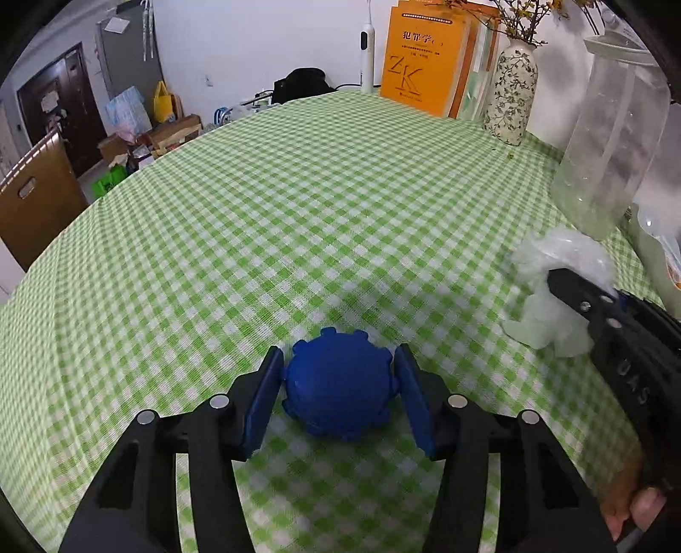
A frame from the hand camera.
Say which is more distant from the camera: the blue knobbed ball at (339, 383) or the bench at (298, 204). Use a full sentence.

Between the blue knobbed ball at (339, 383) and the bench at (298, 204), the one lying at greater depth is the bench.

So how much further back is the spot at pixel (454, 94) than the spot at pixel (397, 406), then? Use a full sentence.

The range offset of the spot at pixel (454, 94) beyond the spot at pixel (397, 406) is 207mm.

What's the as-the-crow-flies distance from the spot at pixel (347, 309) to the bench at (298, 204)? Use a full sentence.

In the real scene, the spot at pixel (347, 309) and the bench at (298, 204) are separated by 101mm, point to point.

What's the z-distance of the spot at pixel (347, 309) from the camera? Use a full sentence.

The estimated depth of the spot at pixel (347, 309) from the camera is 144mm.

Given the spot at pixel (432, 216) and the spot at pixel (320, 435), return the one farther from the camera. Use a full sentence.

Comparing the spot at pixel (320, 435) and the spot at pixel (432, 216), the more distant object is the spot at pixel (432, 216).

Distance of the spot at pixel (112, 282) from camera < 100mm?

no

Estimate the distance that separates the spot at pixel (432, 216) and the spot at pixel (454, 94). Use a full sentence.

The Euclidean distance from the spot at pixel (432, 216) to the spot at pixel (454, 94) measures 324mm.

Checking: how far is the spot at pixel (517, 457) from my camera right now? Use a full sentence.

The spot at pixel (517, 457) is at a depth of 50mm.

